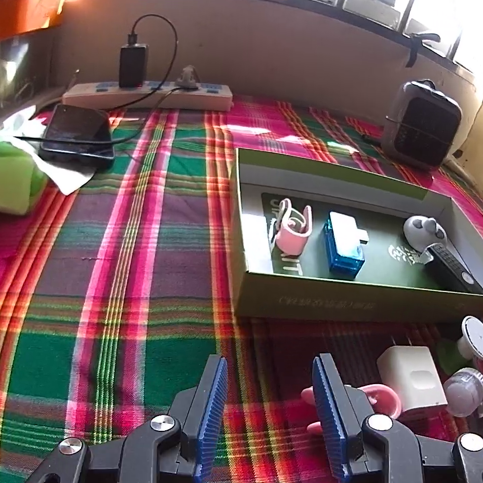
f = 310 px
Which way should the camera turn, left or right, for the blue USB meter to still be visible after whatever is at the centre of the current view has left the frame?
A: right
B: left

A

Starting above the phone, does the gripper need to move right in the image to reach the pink clip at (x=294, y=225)?
A: yes
B: no

A

Is the phone's center x pixel coordinate greater than the pink clip's?
A: yes
B: no

B

